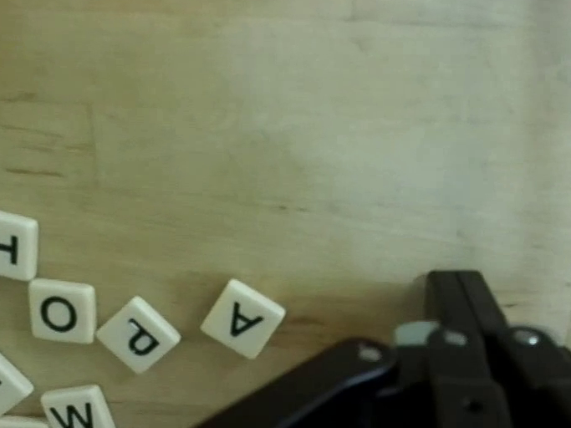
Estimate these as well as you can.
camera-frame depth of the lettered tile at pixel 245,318 The camera is 7.1 in from the lettered tile at pixel 245,318.
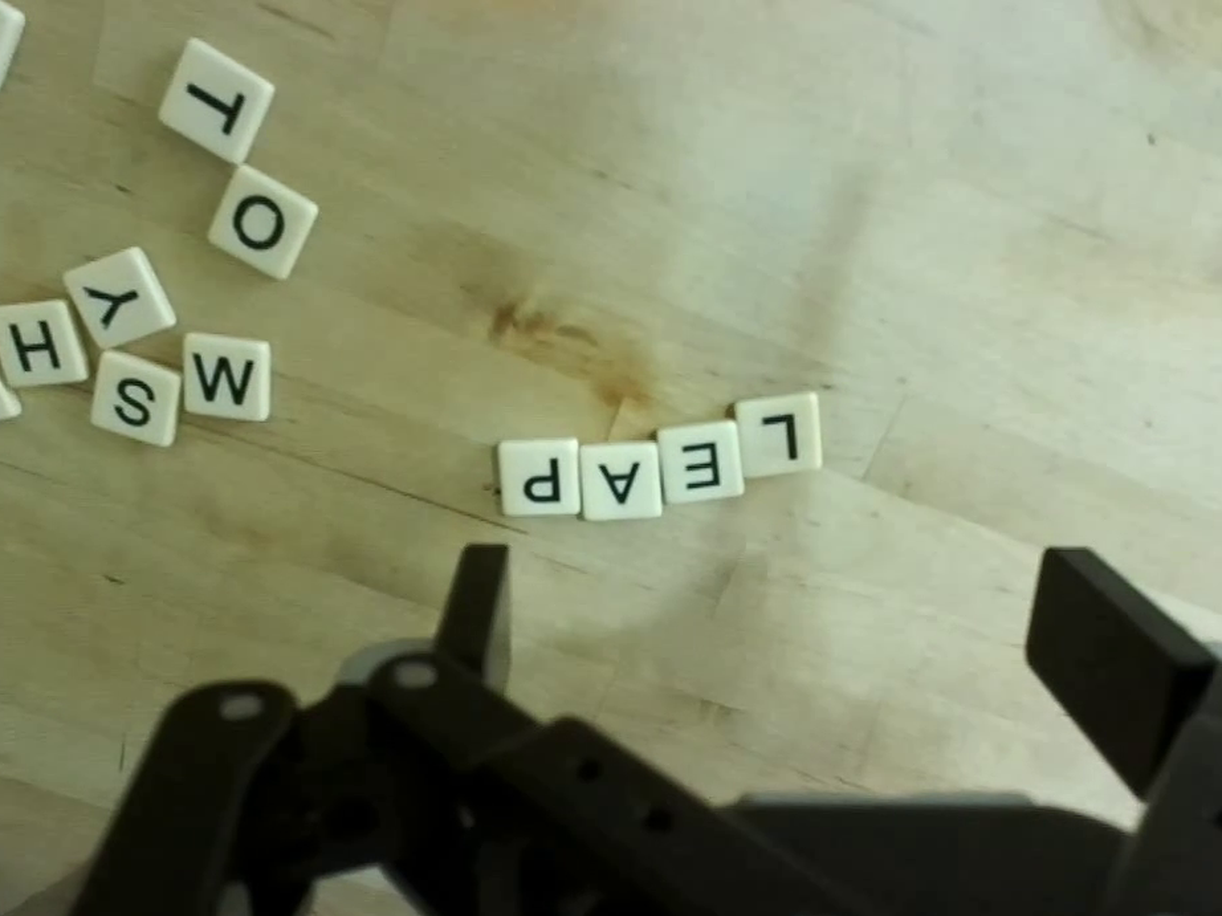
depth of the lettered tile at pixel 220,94 The camera is 8.0 in from the lettered tile at pixel 220,94.
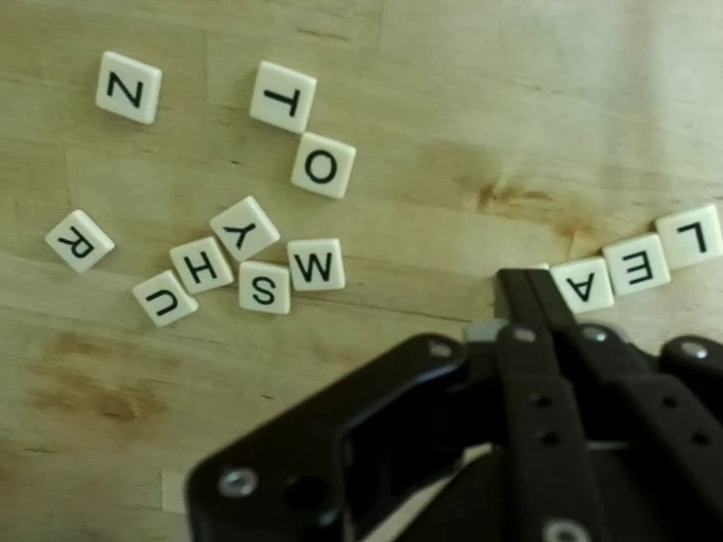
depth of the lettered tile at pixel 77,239 The camera is 8.7 in from the lettered tile at pixel 77,239.
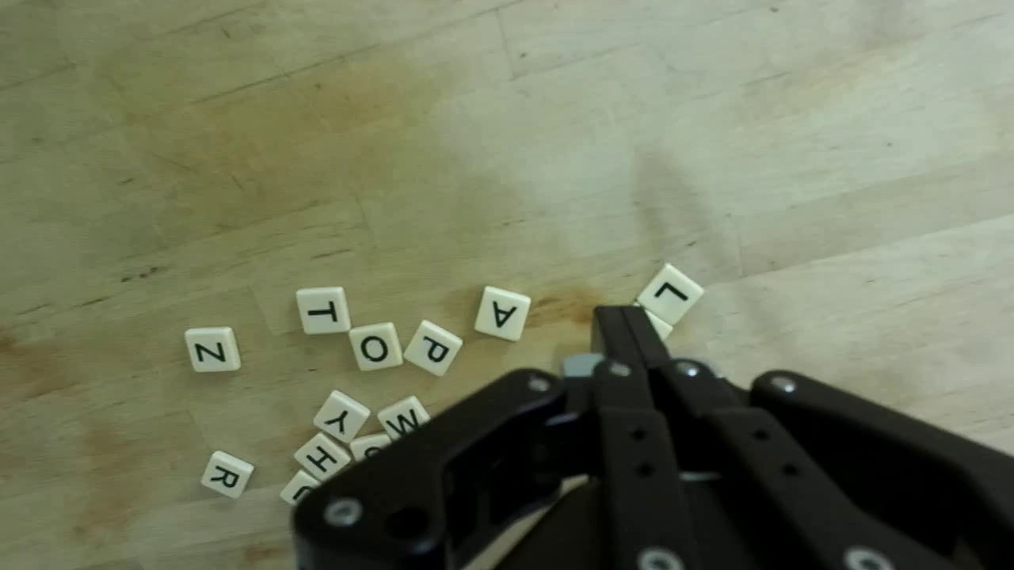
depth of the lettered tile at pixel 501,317 The camera is 9.1 in from the lettered tile at pixel 501,317.
